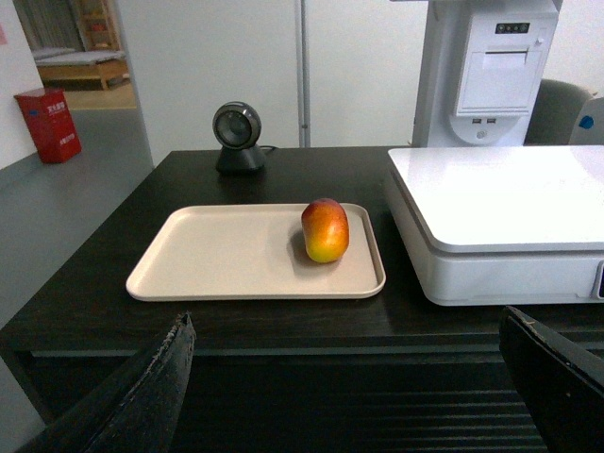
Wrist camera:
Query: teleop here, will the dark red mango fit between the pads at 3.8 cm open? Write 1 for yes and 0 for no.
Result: 0
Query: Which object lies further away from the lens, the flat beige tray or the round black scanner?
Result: round black scanner
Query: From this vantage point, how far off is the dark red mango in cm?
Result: 45.7
